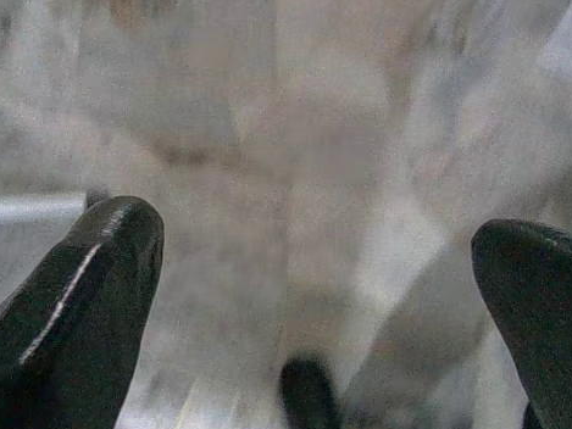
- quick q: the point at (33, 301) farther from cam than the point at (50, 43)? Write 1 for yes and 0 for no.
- 0
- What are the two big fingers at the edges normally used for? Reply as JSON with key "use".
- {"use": "gripping objects"}
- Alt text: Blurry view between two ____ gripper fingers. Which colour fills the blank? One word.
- Black
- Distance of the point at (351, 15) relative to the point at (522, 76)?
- 0.283 metres
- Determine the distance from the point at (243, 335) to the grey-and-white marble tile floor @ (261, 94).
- 0.356 metres
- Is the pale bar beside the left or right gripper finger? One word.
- Left
